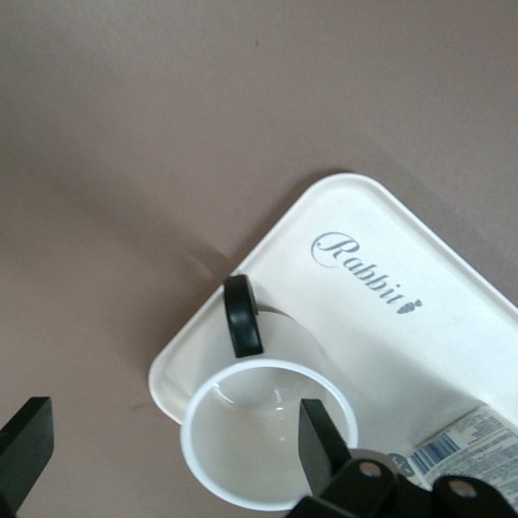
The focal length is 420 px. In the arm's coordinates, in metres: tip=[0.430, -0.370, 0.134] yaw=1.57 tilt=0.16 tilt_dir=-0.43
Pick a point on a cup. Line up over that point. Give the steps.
Cup: at (270, 475)
Going straight down, the gripper lands at: (199, 308)
Error right in the image ~ 0.046 m
Error up in the image ~ -0.089 m
Image right, in the arm's axes = (cos(yaw), sin(yaw)) = (cos(1.57), sin(1.57)) = (0.001, 1.000)
Image up, in the arm's axes = (-sin(yaw), cos(yaw)) = (-1.000, 0.001)
Move = error right * image right + error up * image up = 0.046 * (0.001, 1.000) + (-0.089) * (-1.000, 0.001) = (0.089, 0.046) m
Goal = tip + move = (0.430, -0.370) + (0.089, 0.046) = (0.519, -0.324) m
Distance to move = sqrt(0.089**2 + 0.046**2) = 0.100 m
Lined up already (within 0.02 m)? 0.100 >= 0.02, so no
